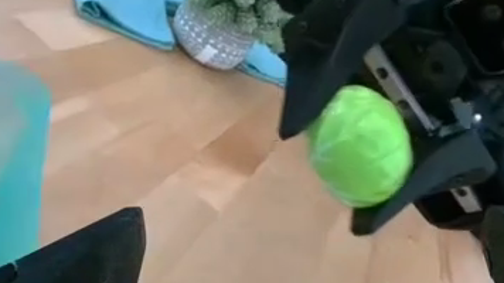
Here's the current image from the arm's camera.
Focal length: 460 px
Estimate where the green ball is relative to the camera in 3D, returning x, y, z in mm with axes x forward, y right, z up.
(178, 39, -2)
